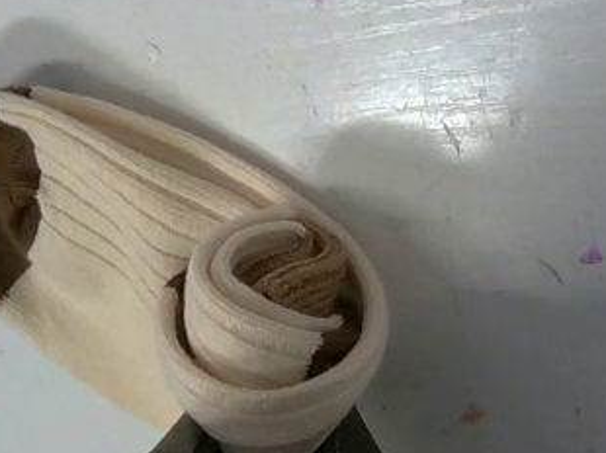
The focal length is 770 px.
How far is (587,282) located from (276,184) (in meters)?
0.054

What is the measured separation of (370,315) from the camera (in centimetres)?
12.0

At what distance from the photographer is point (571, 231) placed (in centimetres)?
10.9

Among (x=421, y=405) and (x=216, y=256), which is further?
(x=421, y=405)

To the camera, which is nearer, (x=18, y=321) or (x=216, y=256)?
(x=216, y=256)

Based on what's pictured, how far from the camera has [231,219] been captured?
0.128 m

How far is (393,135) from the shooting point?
119mm

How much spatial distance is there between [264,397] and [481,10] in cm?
6.1

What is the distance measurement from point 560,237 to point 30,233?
11.0cm

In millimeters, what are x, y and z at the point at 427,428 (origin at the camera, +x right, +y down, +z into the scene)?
(24, 39, 145)

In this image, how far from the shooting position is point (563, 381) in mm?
121

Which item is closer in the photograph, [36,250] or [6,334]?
[36,250]

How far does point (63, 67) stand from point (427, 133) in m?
0.079

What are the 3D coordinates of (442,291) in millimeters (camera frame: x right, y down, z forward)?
(23, 11, 127)

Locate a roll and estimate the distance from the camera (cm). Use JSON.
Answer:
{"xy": [272, 319], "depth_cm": 11.4}

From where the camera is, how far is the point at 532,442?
131 mm

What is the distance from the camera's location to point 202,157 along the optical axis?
5.48 inches

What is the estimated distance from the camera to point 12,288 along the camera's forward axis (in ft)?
0.572
